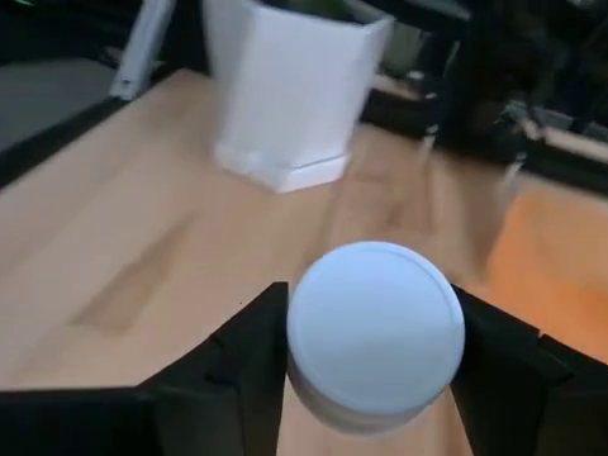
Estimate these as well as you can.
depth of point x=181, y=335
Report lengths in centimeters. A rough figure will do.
24 cm.
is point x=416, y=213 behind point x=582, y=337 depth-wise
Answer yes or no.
Yes.
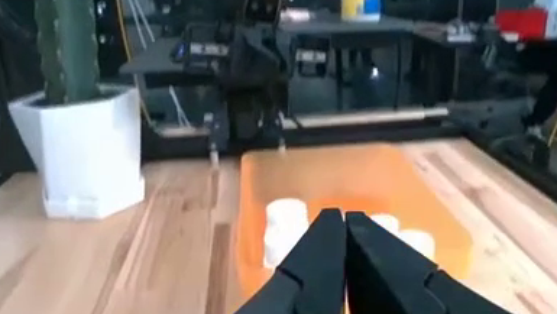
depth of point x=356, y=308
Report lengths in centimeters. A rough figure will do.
9 cm.
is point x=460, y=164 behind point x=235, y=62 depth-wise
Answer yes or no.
Yes.
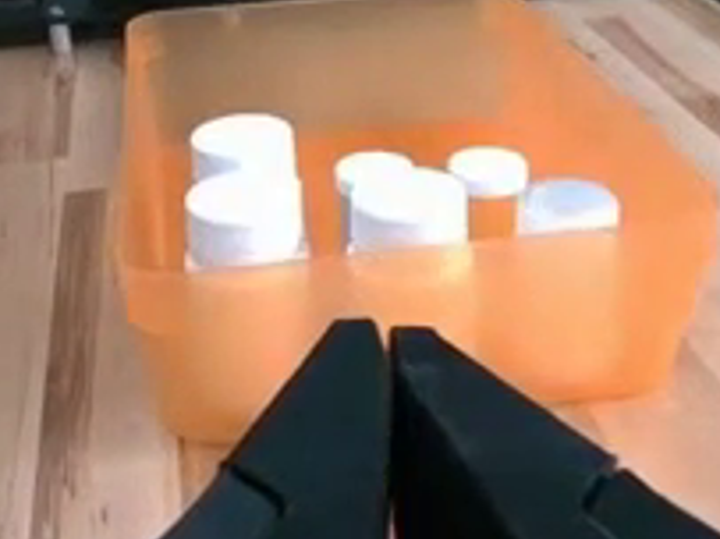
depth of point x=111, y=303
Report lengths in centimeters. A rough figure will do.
44 cm.
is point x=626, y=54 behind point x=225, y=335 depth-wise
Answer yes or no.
Yes.
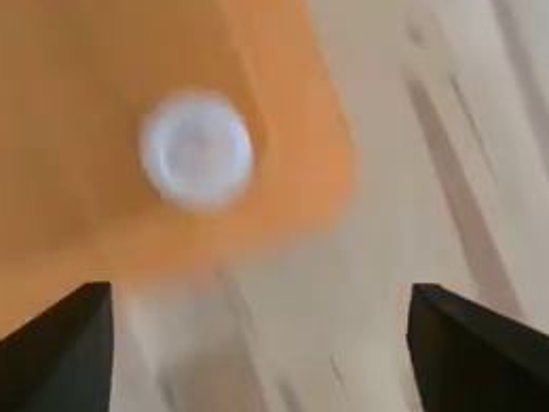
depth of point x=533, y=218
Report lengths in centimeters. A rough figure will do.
29 cm.
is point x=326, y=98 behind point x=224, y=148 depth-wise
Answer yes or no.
Yes.
